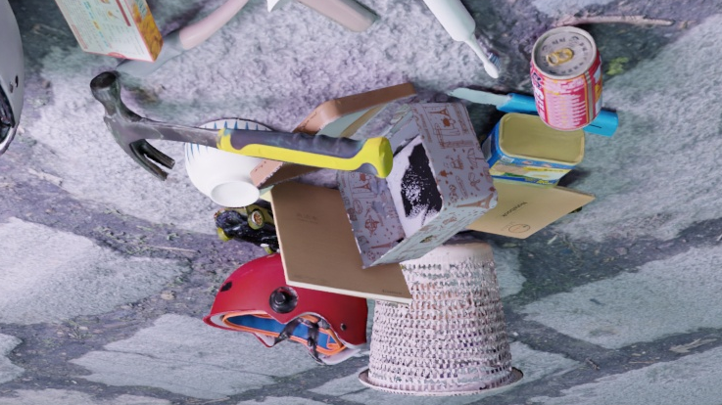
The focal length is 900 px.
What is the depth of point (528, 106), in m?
0.968
